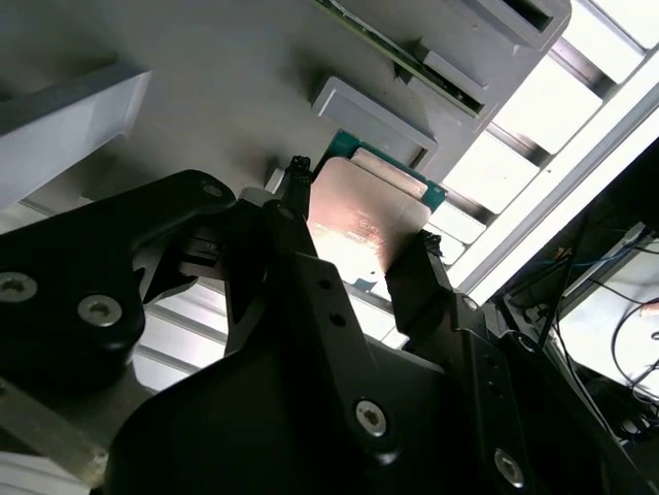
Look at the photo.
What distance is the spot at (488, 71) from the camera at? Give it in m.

0.175

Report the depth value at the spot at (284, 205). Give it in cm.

11.3

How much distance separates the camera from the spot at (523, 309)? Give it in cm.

133.2

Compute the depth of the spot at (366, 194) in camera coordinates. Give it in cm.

13.8

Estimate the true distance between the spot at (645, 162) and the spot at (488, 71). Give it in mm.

1019

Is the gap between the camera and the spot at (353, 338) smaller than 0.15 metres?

Yep

